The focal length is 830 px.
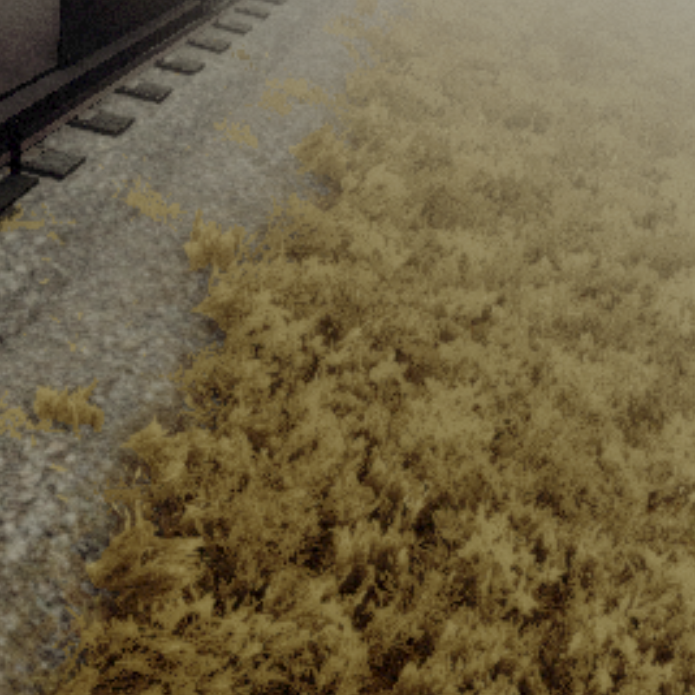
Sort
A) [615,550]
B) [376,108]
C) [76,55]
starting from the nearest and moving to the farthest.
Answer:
[615,550]
[76,55]
[376,108]

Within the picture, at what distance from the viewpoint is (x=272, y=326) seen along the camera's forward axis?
5784 mm

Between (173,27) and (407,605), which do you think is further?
(173,27)

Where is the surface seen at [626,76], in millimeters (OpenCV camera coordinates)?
(5255, -5110, 14697)

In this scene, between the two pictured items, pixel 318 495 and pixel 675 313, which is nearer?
pixel 318 495

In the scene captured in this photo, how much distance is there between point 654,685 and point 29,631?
2869 millimetres

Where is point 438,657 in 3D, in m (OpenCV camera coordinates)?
(0.47, 1.50, 4.19)

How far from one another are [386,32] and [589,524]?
10932mm

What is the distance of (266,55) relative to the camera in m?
9.89

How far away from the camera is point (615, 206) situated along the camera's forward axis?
8611mm

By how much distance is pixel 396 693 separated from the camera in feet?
14.0

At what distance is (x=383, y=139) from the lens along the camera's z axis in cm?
985

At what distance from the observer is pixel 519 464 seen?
5.08 metres

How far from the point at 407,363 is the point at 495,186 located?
12.9ft

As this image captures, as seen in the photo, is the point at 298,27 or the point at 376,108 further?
the point at 298,27

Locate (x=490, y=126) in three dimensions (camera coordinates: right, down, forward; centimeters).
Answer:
(198, -304, 1100)

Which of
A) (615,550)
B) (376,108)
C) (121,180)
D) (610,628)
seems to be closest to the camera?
(610,628)

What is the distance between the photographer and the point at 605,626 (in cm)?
425

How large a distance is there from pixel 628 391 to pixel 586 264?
1848 mm

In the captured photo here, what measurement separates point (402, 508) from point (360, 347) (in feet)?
5.48

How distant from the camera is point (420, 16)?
51.5 feet

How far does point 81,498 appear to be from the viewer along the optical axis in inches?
179

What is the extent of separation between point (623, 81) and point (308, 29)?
5920mm
